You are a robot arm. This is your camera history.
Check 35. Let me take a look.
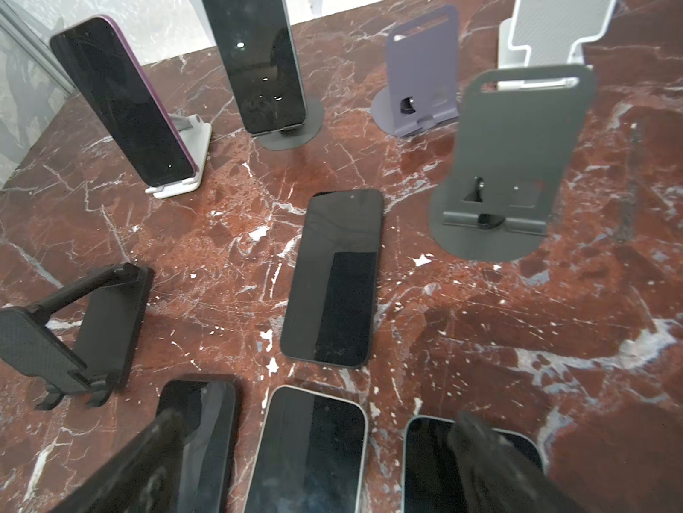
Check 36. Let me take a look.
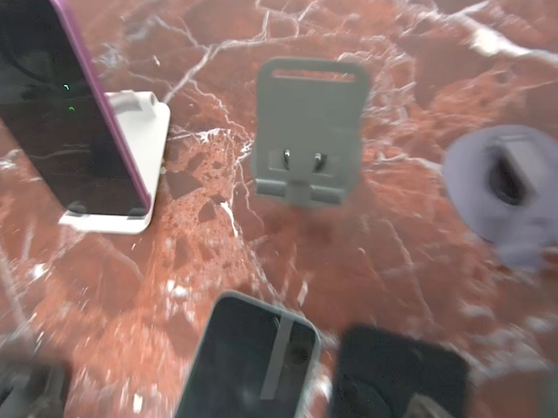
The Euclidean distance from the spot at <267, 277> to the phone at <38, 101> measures 17 centimeters.
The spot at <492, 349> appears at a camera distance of 22 centimeters.
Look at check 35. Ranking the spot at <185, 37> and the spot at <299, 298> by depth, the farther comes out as the spot at <185, 37>.
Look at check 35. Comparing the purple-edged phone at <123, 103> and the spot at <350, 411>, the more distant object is the purple-edged phone at <123, 103>.
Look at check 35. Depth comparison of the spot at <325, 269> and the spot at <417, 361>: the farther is the spot at <325, 269>.
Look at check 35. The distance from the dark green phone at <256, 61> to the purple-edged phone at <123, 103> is 14 centimeters.
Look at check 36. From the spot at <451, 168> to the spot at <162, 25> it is 28 centimeters.
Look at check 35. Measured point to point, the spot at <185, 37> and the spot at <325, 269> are 57 centimeters apart.
